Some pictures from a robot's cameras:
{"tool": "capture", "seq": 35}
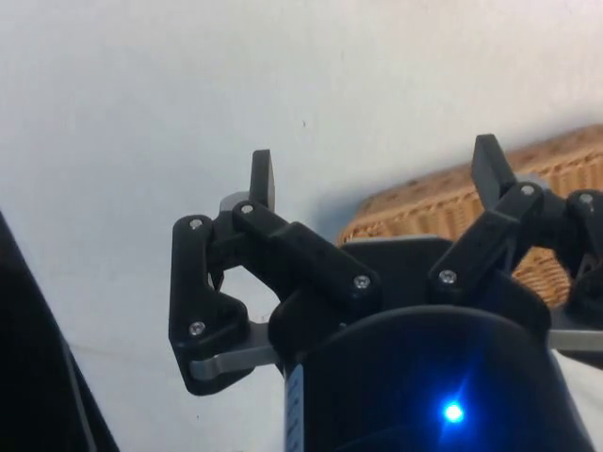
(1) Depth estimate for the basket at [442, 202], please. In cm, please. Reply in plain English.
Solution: 48.8 cm.
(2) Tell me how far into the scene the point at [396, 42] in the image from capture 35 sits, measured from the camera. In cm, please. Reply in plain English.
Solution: Approximately 46.5 cm.
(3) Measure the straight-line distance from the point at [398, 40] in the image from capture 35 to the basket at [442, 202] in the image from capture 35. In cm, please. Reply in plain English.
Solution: Roughly 13.8 cm in a straight line.
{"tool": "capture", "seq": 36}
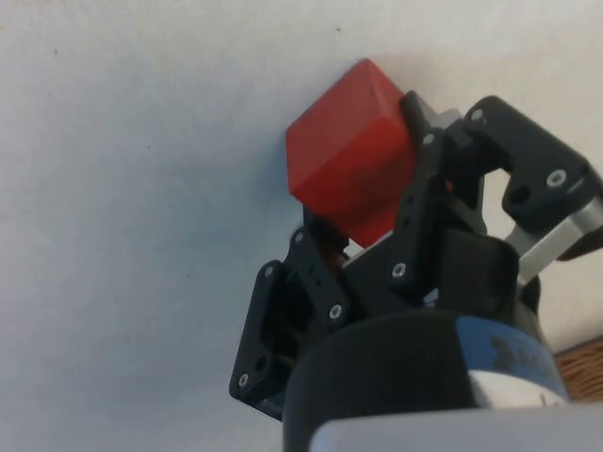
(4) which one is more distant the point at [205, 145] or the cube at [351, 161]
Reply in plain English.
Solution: The farther one is the point at [205, 145].
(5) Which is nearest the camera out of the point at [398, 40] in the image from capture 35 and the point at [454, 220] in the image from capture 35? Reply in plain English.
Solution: The point at [398, 40] in the image from capture 35, I think.
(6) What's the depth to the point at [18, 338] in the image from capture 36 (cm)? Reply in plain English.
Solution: 33.4 cm, roughly.
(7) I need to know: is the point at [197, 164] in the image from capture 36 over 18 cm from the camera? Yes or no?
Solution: yes
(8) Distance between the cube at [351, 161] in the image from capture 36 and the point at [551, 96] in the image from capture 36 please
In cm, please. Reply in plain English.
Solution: Somewhere around 11.1 cm.
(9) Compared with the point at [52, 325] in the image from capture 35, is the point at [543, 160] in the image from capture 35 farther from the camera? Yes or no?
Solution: no
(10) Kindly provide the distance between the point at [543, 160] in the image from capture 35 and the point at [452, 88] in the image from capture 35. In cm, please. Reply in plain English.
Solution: Roughly 9.7 cm in a straight line.
